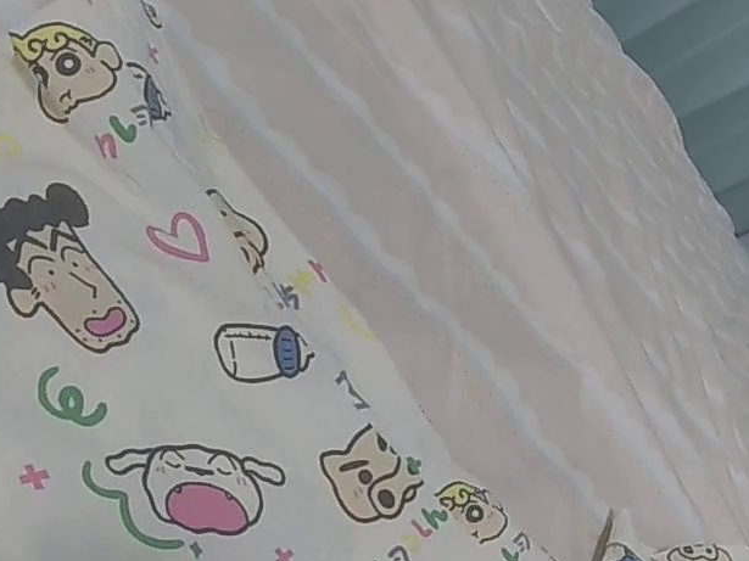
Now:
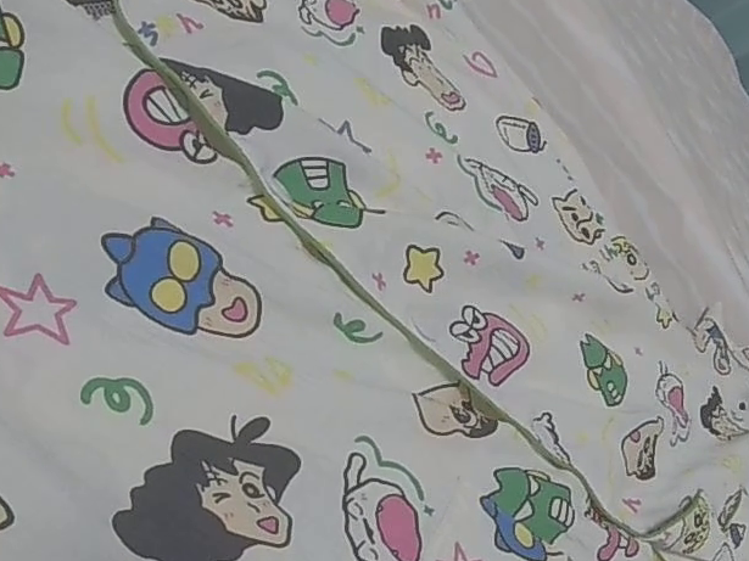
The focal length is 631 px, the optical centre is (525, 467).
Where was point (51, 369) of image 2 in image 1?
out of view
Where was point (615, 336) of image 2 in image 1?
out of view
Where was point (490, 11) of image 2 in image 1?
[278, 107]
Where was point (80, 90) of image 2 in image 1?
out of view
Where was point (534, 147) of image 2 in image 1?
[288, 369]
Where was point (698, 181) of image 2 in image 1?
[613, 308]
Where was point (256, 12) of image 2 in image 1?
out of view
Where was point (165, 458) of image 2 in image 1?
out of view
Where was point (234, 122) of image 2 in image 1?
out of view
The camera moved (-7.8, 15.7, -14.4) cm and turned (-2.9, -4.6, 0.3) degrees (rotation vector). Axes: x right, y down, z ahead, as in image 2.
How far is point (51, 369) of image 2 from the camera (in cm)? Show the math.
Same point in image 1: out of view, so can't triangulate
Depth ≈ 15.8 cm
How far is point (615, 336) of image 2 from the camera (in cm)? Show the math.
Same point in image 1: out of view, so can't triangulate
Depth ≈ 39.9 cm
